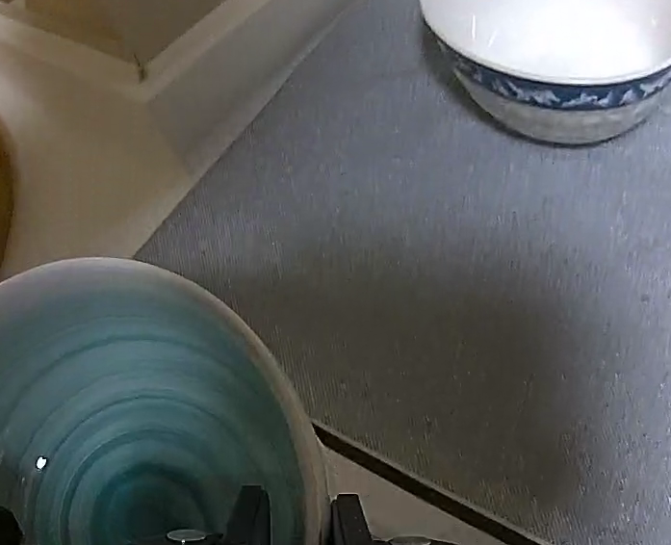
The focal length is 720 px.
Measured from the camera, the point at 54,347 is seventeen centimetres away.
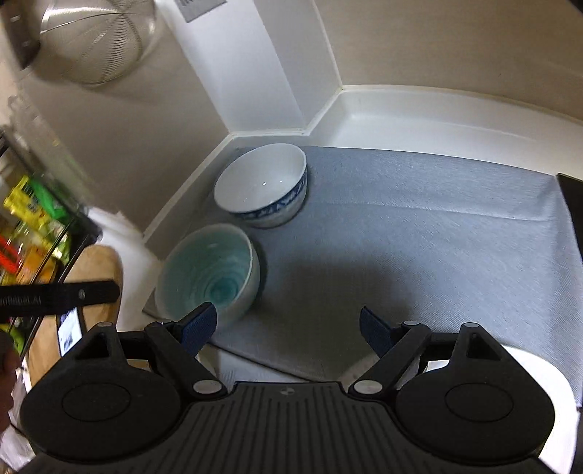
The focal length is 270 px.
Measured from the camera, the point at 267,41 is twenty-five centimetres away.
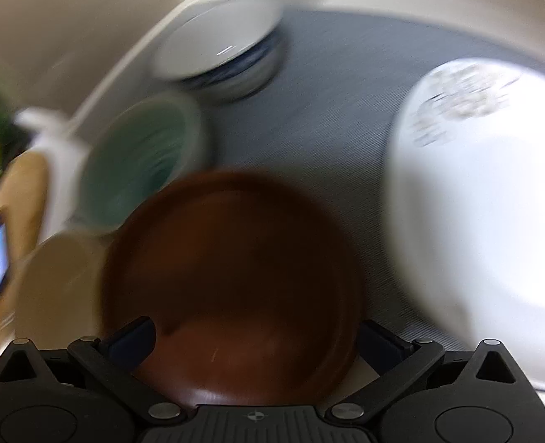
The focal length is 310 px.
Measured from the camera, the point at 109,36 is twenty-eight centimetres away.
